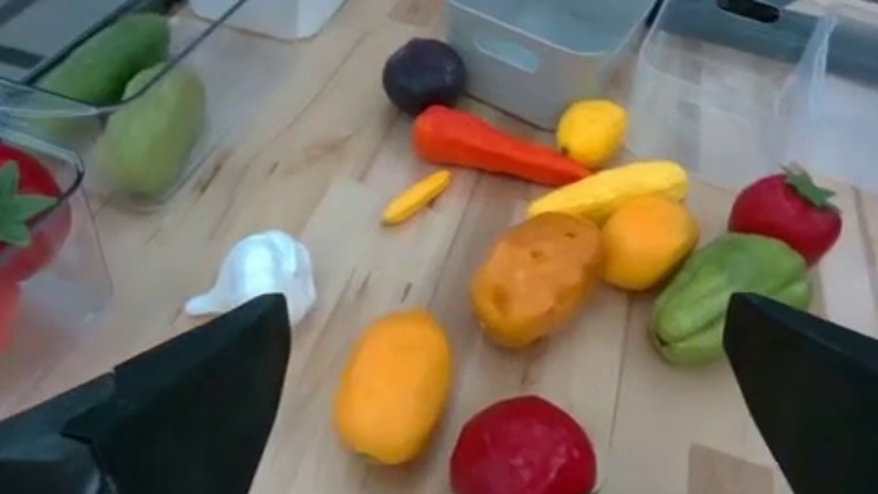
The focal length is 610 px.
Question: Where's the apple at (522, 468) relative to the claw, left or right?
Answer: That's right.

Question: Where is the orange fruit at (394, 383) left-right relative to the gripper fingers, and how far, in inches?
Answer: About 1.5 inches left.

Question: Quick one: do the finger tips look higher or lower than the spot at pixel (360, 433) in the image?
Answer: The finger tips are higher in the image.

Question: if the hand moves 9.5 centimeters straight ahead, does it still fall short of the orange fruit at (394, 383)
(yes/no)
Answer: Yes

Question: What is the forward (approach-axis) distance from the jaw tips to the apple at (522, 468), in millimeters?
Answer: Still 113 millimeters.

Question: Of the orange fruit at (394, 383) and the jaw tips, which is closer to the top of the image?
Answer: The jaw tips are nearer the top of the image than the orange fruit at (394, 383).

